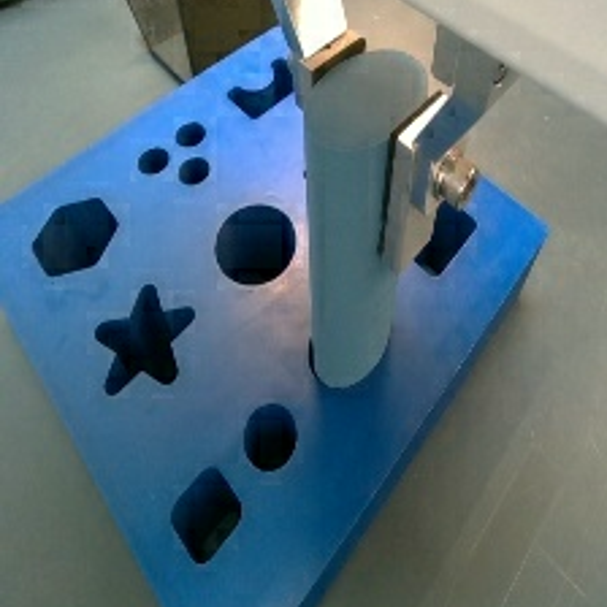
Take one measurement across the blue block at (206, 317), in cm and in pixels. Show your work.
True size ≈ 23.4 cm
Opposite edges: (25, 191), (407, 458)
Size in the image = √((407 - 25)² + (458 - 191)²) = 466 px
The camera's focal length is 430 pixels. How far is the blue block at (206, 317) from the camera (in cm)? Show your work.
Depth = focal length × true size / size in the image = 430 × 23.4 / 466 = 21.6 cm
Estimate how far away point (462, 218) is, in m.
0.245
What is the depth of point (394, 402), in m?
0.188
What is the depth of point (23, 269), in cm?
21.3
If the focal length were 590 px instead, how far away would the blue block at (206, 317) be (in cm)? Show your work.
Depth = focal length × true size / size in the image = 590 × 23.4 / 466 = 29.6 cm
